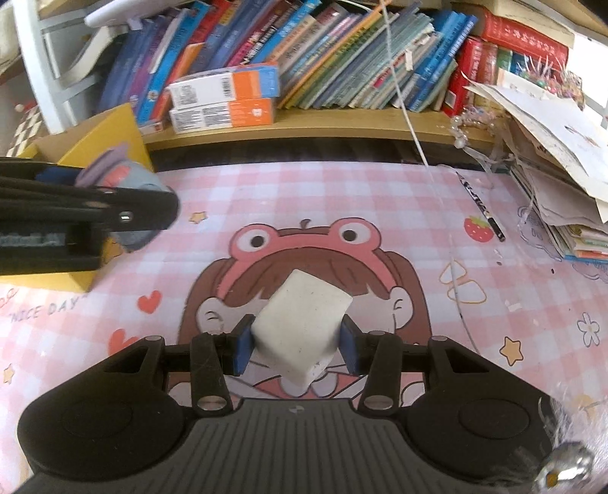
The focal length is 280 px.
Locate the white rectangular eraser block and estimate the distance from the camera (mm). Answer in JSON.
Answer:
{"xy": [304, 323], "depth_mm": 124}

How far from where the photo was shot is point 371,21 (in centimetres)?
27.4

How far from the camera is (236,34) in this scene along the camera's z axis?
1.001 ft

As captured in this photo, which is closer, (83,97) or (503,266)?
(503,266)

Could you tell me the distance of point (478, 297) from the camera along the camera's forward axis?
0.208 meters

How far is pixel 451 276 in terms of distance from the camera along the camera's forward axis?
226 mm

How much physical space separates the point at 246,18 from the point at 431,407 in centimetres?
43.8

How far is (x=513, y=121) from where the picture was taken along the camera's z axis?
0.294m

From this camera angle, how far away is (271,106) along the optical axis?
0.339 metres

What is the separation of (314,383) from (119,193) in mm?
162

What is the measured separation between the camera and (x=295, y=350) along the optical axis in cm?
11.5

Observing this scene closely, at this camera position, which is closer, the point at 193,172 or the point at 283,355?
the point at 283,355

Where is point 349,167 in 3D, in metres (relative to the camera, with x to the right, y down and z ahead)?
(0.070, -0.108, 0.345)

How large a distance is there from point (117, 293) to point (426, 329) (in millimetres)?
276

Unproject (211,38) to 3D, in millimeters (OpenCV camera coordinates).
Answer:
(-119, -307, 309)

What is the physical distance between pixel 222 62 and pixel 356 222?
0.985 ft

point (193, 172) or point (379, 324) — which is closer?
point (379, 324)

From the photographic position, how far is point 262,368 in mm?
187
